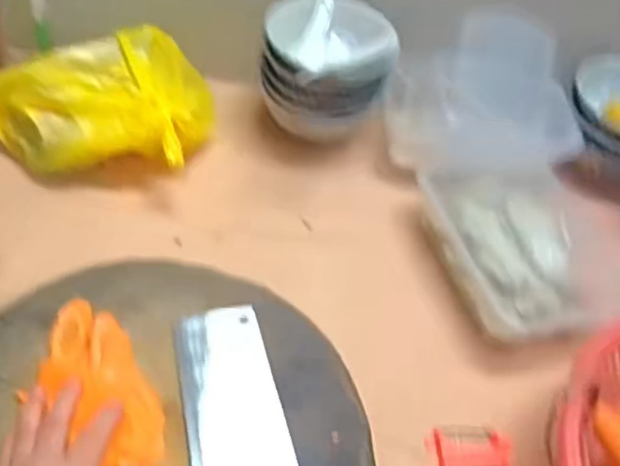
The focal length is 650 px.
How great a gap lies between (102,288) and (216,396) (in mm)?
146

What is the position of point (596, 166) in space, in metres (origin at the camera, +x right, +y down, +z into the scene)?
(0.332, -0.078, 0.808)

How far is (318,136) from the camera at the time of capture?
0.849 meters

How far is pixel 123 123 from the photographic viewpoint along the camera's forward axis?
686mm

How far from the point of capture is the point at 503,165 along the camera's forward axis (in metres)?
0.768

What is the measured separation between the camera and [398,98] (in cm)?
82.9

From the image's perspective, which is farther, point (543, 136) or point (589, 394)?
point (543, 136)

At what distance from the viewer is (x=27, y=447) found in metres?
0.447

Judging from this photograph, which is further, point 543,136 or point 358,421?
point 543,136

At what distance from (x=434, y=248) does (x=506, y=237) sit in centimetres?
7.8

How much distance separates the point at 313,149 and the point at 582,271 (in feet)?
1.118

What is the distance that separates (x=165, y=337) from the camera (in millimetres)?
567

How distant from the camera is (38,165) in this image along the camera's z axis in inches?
27.57

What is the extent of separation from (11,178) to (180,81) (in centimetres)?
22.3

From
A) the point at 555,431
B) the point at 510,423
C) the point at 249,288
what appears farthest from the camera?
the point at 510,423

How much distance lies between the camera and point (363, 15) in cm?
76.4

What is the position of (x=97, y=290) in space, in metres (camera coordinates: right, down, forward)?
(-0.196, 0.053, 0.575)

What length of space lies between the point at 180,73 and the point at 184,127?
9.2 cm

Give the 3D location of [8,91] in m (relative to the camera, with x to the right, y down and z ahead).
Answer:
(-0.335, -0.158, 0.685)

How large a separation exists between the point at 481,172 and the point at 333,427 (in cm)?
37.2

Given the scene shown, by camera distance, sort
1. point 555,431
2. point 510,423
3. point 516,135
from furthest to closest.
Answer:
point 516,135 → point 510,423 → point 555,431

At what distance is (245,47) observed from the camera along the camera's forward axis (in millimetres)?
871

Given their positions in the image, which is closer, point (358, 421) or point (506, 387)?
point (358, 421)
